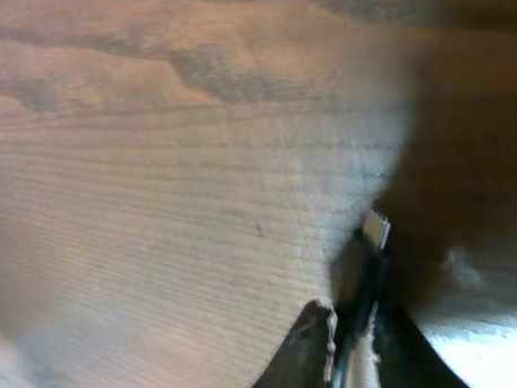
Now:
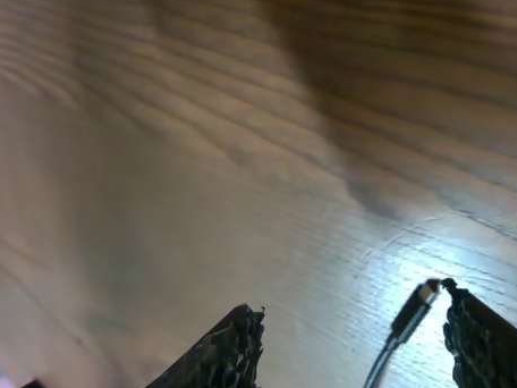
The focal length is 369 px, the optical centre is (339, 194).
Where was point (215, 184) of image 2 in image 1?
[33, 155]
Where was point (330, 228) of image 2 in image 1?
[190, 163]
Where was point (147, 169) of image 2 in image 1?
out of view
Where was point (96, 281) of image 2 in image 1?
[14, 333]
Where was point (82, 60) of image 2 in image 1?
out of view
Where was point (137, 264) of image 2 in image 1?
[32, 301]
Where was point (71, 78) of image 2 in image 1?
out of view
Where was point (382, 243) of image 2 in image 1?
[273, 156]
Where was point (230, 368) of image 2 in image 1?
on the gripper
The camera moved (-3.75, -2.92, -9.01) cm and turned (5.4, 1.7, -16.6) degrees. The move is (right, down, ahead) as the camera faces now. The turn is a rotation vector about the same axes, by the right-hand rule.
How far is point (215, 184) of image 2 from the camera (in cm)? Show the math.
Same point in image 1: (33, 155)
Lens distortion: small
Without the rotation = (33, 155) rotated by (-5.4, -1.7, 16.6) degrees = (39, 101)
Disparity in x = 39 − 215 = -176 px
Pixels from centre = 39 − 339 = -300 px
Depth = (focal length × move right − pixels from centre × move ahead) ÷ disparity = (369 × (-3.75) − (-300) × (-9.01)) ÷ (-176) = (-1383.75 − 2703) ÷ (-176) = -4086.75 ÷ (-176) = 23.2 cm
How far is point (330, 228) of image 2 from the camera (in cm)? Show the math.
Same point in image 1: (190, 163)
Lens distortion: small
Without the rotation = (190, 163) rotated by (-5.4, -1.7, 16.6) degrees = (189, 154)
Disparity in x = 189 − 330 = -141 px
Pixels from centre = 189 − 339 = -150 px
Depth = (focal length × move right − pixels from centre × move ahead) ÷ disparity = (369 × (-3.75) − (-150) × (-9.01)) ÷ (-141) = (-1383.75 − 1351.5) ÷ (-141) = -2735.25 ÷ (-141) = 19.4 cm
